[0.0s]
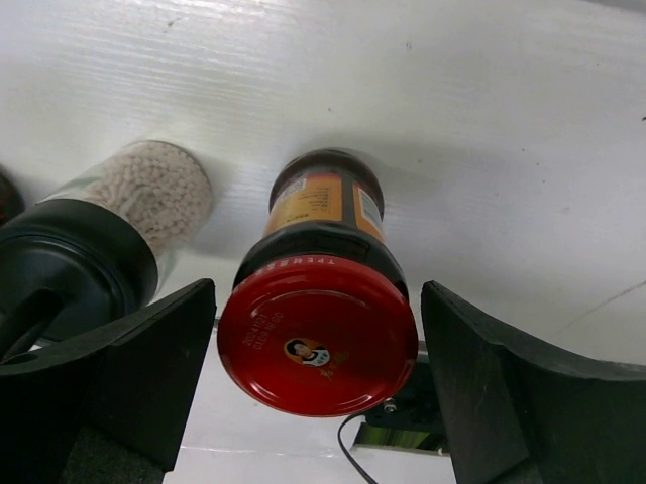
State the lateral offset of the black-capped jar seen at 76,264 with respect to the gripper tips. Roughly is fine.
Left 9cm
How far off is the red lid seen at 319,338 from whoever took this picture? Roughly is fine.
Approximately 12cm
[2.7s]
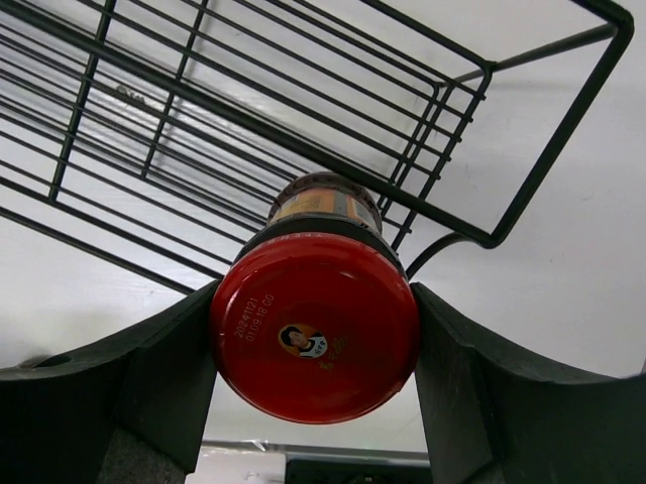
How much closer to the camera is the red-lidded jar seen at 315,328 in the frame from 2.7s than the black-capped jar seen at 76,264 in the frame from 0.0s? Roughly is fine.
3cm
